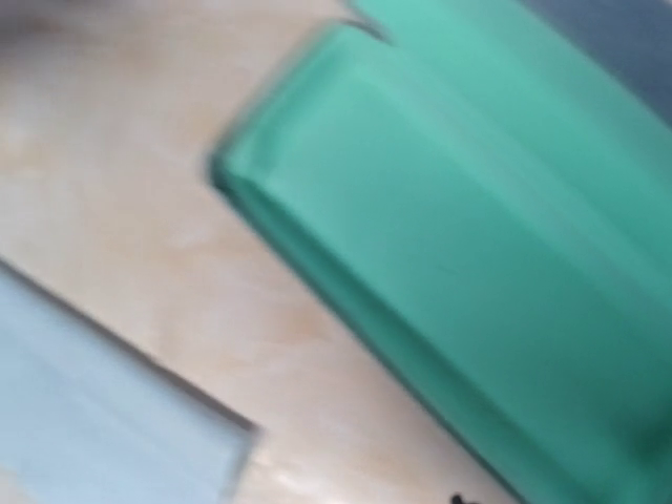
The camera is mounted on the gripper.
(1) Tell me how far it is between the surface at (604, 307) and the surface at (468, 468). Tell me briefly.
Solution: About 6 cm, straight-line.
(2) Depth of the surface at (150, 238) from the viewer? Tell me briefly.
Solution: 18 cm, roughly.
(3) Estimate the distance between the camera and the surface at (340, 382). Answer in a sentence.
Solution: The depth is 16 cm.
(4) Judge whether the surface at (414, 113) lies more than 8 cm away from the camera.
Solution: yes
